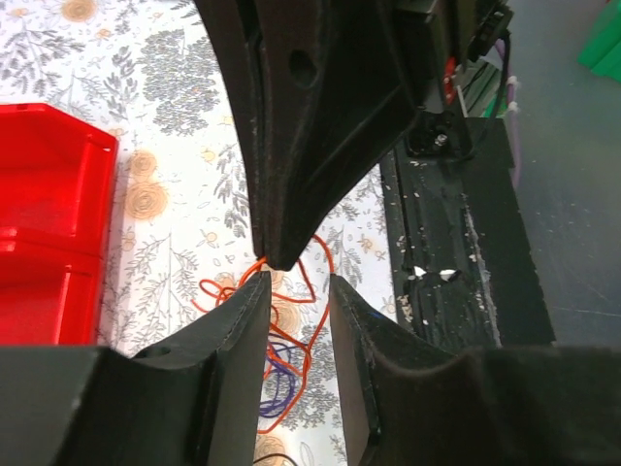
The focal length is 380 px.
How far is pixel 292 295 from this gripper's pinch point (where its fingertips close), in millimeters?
196

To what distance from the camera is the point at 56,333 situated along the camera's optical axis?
277 mm

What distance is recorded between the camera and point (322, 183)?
13.6cm

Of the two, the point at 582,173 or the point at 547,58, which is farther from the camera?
the point at 547,58

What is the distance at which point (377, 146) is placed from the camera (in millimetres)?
142

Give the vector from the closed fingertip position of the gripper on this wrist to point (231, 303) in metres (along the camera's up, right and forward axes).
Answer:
(-0.001, -0.019, -0.042)

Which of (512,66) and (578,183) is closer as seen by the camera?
(578,183)

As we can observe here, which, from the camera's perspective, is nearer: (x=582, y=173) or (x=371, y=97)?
(x=371, y=97)

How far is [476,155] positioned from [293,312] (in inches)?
10.10

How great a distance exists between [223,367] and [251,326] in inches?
1.39

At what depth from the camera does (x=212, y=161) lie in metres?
0.388

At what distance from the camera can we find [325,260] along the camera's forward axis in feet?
1.168

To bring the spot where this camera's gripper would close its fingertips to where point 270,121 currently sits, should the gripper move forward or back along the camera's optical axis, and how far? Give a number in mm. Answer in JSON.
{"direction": "back", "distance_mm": 36}

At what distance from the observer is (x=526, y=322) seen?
0.343 meters

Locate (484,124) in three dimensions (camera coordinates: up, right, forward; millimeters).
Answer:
(124, 201, 418)

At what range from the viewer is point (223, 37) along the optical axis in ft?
0.351

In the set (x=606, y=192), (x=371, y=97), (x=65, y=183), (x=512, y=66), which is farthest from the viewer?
(x=512, y=66)

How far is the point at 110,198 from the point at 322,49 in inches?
12.36

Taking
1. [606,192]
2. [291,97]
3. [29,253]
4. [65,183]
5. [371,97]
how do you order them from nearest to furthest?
[291,97] → [371,97] → [29,253] → [65,183] → [606,192]

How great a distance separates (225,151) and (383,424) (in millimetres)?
365

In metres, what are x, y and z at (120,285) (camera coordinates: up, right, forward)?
(-0.044, -0.163, 0.338)

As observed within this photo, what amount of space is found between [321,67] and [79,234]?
28.5cm

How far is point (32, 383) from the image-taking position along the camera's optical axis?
3.2 centimetres

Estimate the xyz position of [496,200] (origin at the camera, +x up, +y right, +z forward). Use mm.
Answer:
(37, 198, 387)

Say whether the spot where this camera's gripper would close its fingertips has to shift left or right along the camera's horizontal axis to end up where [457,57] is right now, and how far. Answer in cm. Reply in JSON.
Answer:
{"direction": "right", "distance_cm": 5.3}

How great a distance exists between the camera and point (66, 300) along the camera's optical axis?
0.287 metres

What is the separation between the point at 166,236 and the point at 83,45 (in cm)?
26.6
